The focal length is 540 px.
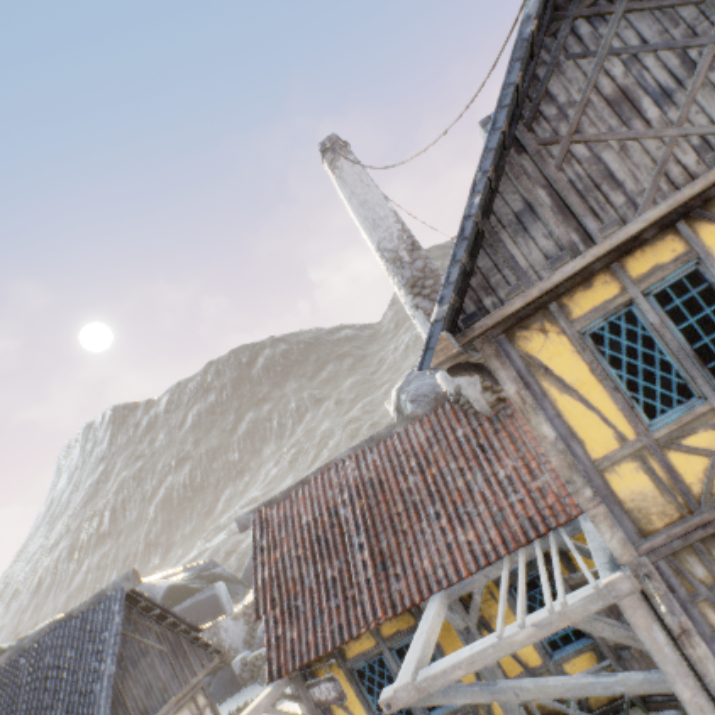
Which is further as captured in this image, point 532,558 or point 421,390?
point 421,390

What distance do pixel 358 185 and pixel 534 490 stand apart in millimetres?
7401

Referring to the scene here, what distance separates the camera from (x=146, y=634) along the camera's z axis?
13.3 metres

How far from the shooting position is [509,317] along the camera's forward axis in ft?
20.5

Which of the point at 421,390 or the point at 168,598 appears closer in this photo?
the point at 421,390

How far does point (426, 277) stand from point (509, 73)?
612cm

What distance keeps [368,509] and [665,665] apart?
614 centimetres

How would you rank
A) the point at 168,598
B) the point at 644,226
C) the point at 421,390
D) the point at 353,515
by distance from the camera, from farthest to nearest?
the point at 168,598 → the point at 421,390 → the point at 353,515 → the point at 644,226

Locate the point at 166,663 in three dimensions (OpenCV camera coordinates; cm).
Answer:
(-459, 737, 1336)

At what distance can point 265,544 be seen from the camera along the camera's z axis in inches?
475

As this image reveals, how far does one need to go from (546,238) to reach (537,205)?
1.23 feet

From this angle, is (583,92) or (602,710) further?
(602,710)

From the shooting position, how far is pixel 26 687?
507 inches

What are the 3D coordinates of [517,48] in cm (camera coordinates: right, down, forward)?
(165, -320, 549)

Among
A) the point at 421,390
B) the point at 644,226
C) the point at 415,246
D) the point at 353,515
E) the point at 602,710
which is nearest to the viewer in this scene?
the point at 644,226

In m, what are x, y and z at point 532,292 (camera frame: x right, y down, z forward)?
(1.95, -0.73, 5.99)

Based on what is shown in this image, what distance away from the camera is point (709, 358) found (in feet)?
18.8

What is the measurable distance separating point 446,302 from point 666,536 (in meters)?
3.43

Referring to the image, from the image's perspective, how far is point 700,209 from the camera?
19.0ft

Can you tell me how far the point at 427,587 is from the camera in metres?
9.31

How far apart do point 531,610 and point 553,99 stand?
7.83m

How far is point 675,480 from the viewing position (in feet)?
19.0

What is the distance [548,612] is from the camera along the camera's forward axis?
609 cm
